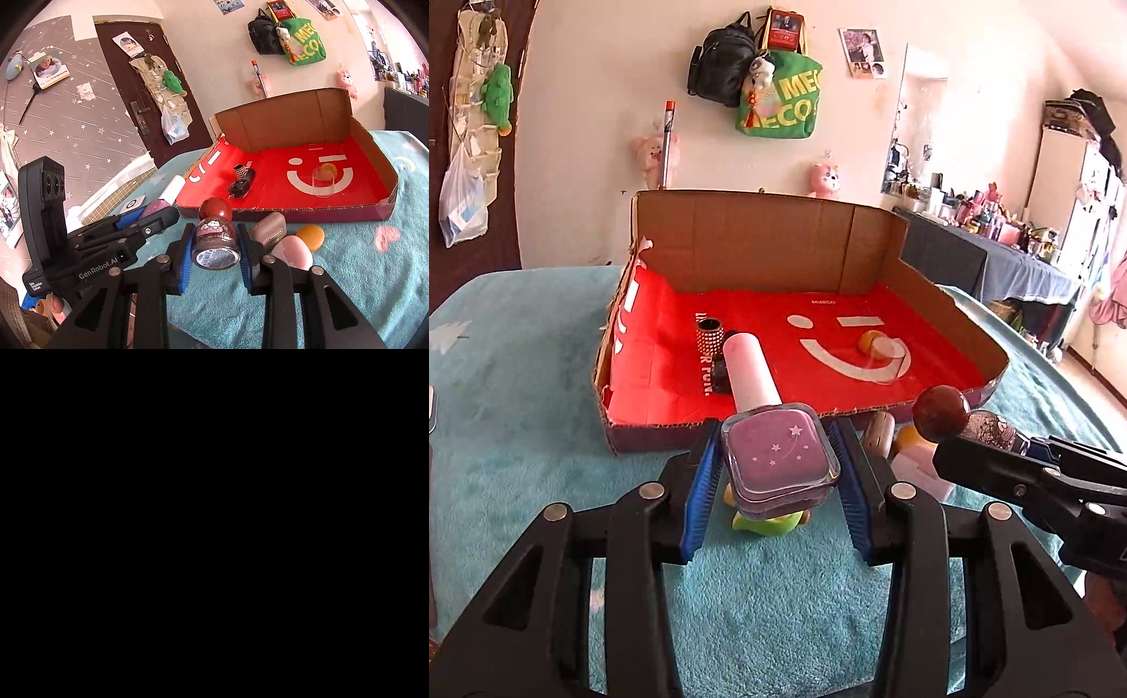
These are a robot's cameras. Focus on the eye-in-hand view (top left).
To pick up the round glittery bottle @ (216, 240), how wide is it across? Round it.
Approximately 3 centimeters
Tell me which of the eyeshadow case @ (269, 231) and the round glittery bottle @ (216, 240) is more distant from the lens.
The eyeshadow case
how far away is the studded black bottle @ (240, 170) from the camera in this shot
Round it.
Approximately 34 centimeters
